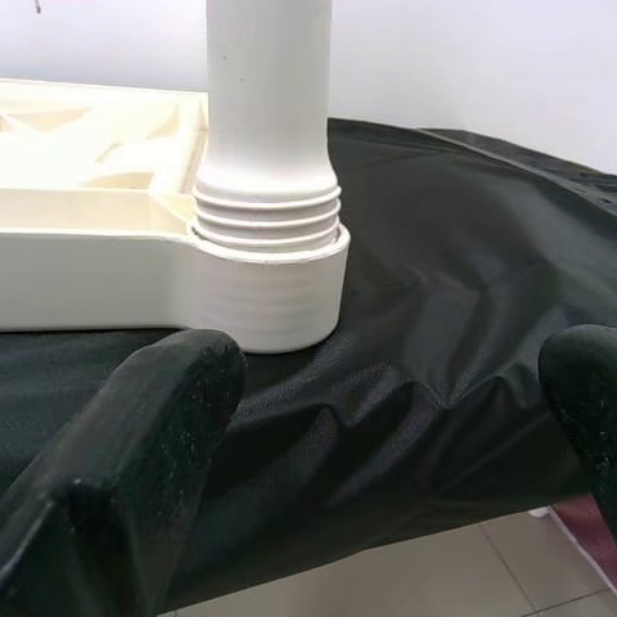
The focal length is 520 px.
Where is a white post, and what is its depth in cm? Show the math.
Location: (266, 192)
Edge pixels: (197, 174), (333, 174)
Size in the image = 333 - 197 = 136 px
Physical size ≈ 4.4 cm
Distance from the camera = focal length * physical size / size in the image = 520 * 4.4 / 136 = 16.8 cm
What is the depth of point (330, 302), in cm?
18.3
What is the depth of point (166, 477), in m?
0.068
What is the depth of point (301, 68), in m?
0.157
